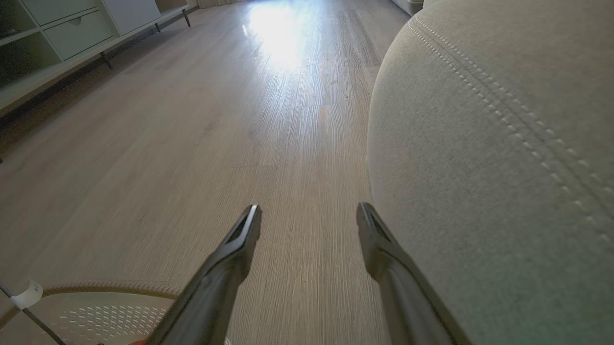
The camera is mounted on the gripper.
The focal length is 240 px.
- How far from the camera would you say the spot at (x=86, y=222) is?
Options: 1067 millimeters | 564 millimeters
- 564 millimeters
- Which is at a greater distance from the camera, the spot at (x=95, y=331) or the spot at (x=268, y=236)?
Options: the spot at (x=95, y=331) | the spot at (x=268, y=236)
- the spot at (x=268, y=236)
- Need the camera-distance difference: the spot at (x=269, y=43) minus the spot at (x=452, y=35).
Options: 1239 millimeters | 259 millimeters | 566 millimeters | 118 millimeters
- 1239 millimeters
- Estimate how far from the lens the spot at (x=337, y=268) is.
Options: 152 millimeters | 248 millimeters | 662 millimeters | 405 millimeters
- 405 millimeters
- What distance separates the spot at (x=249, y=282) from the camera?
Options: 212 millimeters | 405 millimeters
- 405 millimeters
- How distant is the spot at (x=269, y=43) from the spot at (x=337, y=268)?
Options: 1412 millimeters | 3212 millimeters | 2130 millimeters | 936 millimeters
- 1412 millimeters
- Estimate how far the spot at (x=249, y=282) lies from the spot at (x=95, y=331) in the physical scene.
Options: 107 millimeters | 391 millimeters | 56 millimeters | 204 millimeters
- 204 millimeters
